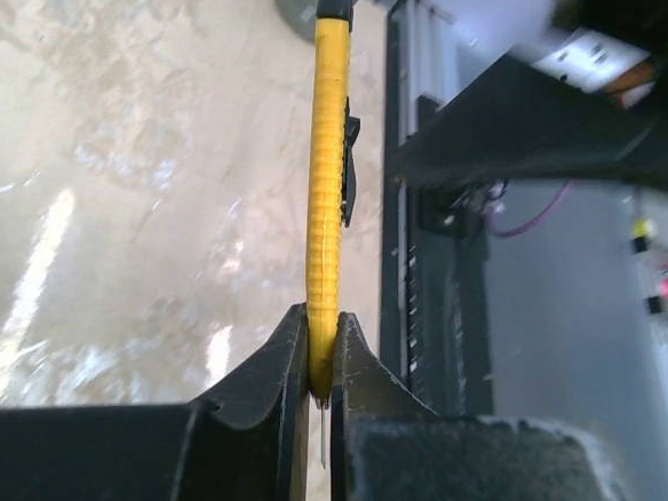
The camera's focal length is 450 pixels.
Looking at this photo, what's the depth of the spot at pixel (364, 394)? -> Depth: 80 mm.
The spot at pixel (559, 126) closer than the spot at pixel (135, 308)? -> yep
What is the Euclidean distance between the spot at pixel (46, 309) and the spot at pixel (157, 254)? -> roughly 83 mm
Could you estimate how far the spot at pixel (157, 254) is from the camera? -> Maybe 357 mm.
Of the spot at pixel (46, 309) and the spot at pixel (303, 284), which is a longer way from the camera? -> The spot at pixel (303, 284).
